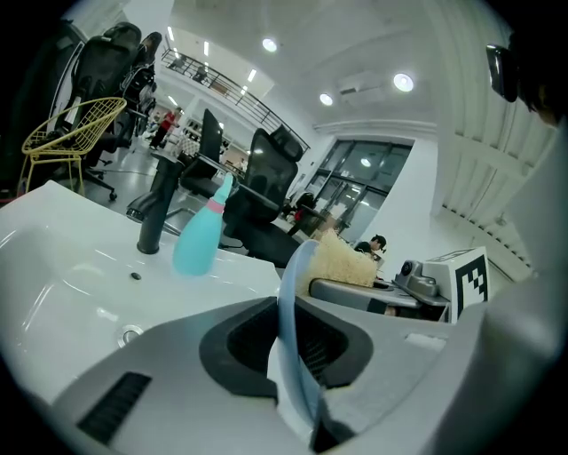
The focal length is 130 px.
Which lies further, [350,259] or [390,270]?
[390,270]

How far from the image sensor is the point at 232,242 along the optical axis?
2.331 feet

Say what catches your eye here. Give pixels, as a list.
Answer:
- brush (294, 294)

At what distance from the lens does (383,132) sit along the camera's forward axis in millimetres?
2945

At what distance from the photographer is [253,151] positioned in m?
0.743

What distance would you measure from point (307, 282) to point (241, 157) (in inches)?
210.69

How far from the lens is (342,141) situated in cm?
450.3

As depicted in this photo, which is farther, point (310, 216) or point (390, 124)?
point (390, 124)

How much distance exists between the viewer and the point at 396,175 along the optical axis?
2848 mm

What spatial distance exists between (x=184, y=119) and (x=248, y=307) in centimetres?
553.6

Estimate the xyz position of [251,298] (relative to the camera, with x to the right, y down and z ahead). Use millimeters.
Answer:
(-68, 159, 278)

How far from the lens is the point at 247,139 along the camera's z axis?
4.334 metres

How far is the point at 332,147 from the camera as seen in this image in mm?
4707

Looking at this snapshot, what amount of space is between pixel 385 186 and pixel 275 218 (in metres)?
3.568

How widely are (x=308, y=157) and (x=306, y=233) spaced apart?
3.261m

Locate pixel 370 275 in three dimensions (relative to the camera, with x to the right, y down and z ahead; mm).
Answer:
(100, 55, 131)

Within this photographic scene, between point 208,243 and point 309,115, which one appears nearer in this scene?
point 208,243

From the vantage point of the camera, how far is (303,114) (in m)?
4.479
